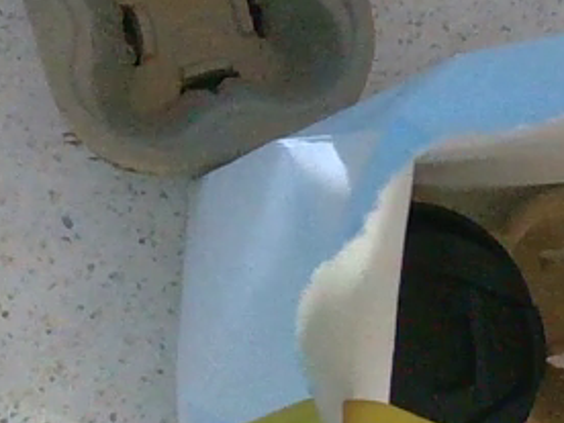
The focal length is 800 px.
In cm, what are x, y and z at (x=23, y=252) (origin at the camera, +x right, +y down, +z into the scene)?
(-9.9, 1.5, 31.3)

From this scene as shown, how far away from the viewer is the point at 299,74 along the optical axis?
273 mm

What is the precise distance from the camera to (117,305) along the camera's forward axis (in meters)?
0.32

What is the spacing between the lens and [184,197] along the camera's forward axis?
324 mm

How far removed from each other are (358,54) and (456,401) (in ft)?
0.36

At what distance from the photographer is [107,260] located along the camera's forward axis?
12.53 inches

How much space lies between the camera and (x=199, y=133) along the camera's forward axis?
24.9 cm

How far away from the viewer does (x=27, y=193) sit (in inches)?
12.33

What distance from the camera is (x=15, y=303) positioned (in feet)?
1.02

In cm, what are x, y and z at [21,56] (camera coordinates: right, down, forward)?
(-10.1, -6.1, 31.3)

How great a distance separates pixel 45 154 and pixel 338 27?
0.427ft

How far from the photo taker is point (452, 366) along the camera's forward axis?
0.23 metres

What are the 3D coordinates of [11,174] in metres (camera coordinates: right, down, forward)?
(-0.104, -0.015, 0.312)

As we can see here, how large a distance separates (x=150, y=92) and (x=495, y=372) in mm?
149

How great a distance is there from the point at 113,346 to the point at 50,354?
2.4 cm

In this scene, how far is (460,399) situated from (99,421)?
0.15m

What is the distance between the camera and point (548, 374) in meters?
0.27
